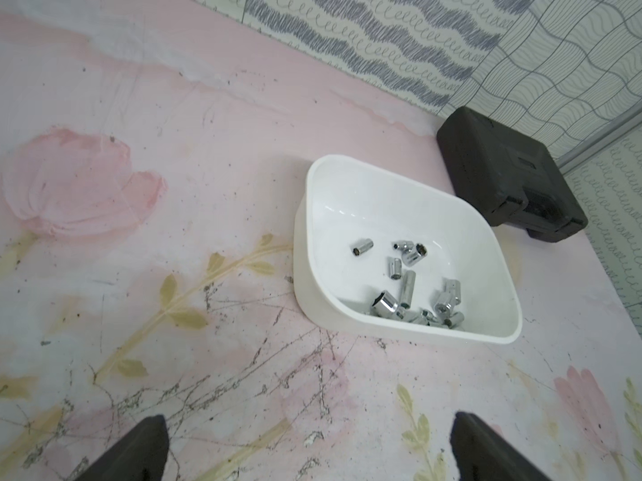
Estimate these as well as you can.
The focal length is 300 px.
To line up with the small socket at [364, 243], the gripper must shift right.
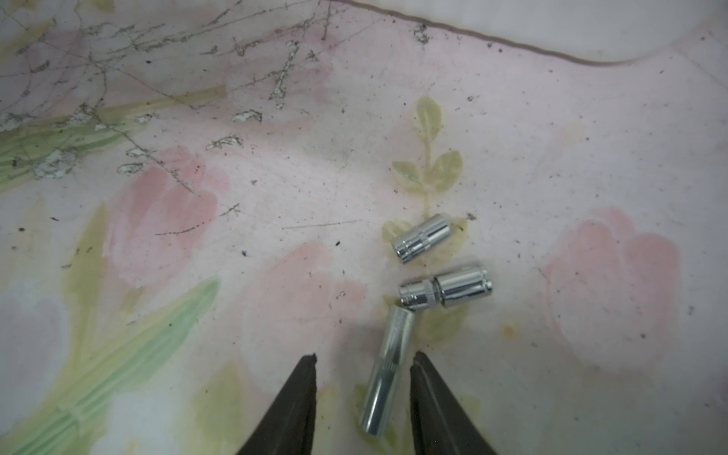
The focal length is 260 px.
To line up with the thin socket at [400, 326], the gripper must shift right.
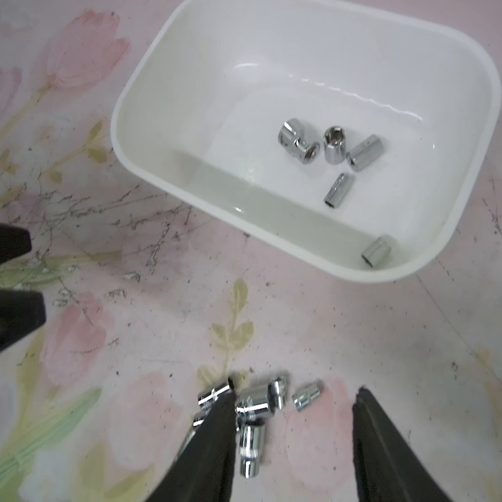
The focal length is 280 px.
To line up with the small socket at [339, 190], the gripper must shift right.
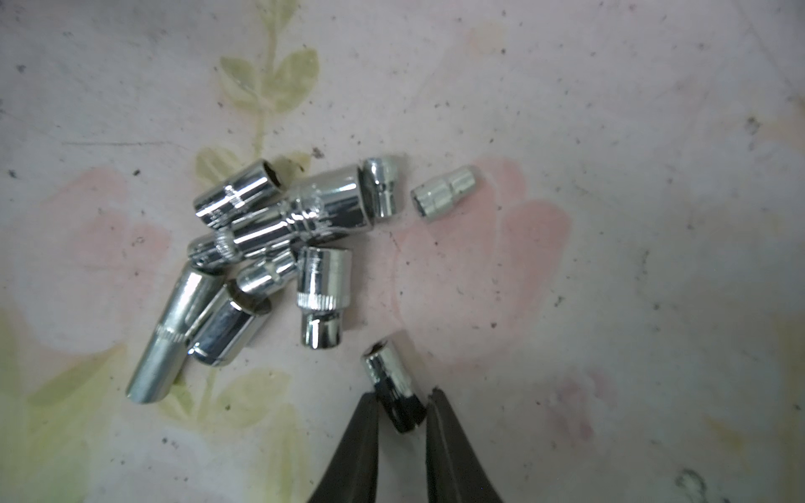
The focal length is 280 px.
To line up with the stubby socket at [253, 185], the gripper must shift left.
